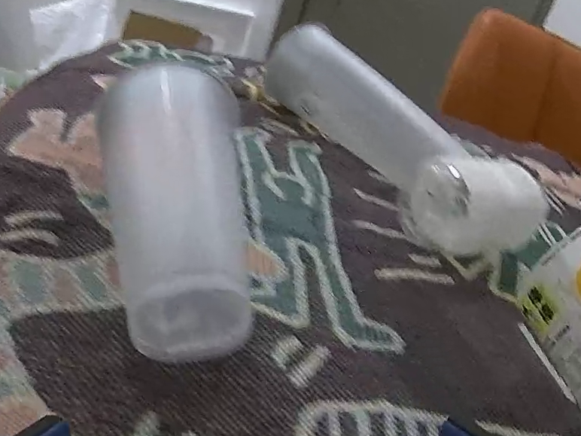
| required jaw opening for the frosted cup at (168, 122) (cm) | 6.0 |
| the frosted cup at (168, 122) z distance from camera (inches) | 10.6 |
